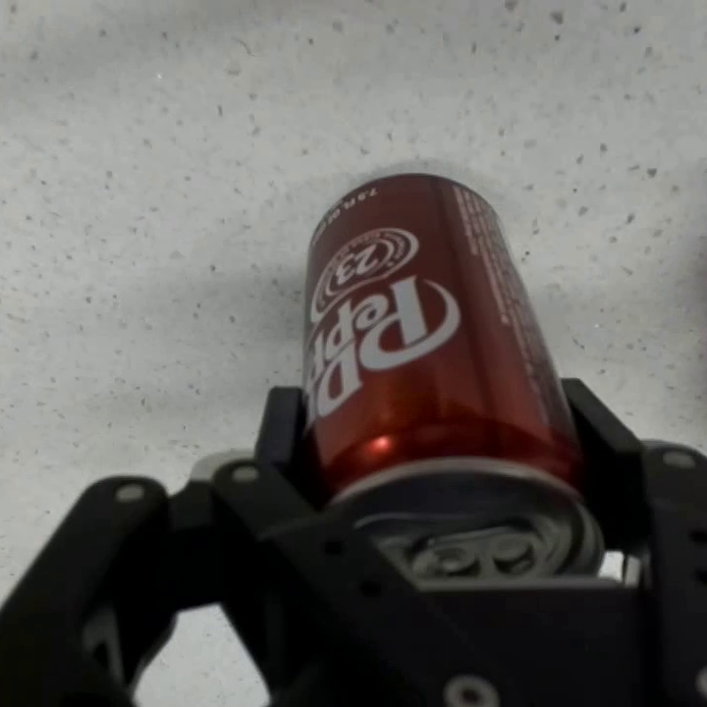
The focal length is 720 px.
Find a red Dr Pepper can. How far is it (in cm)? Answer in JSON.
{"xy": [440, 443], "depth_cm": 12.4}
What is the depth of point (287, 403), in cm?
15.6
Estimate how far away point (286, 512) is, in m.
0.11
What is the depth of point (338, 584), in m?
0.09
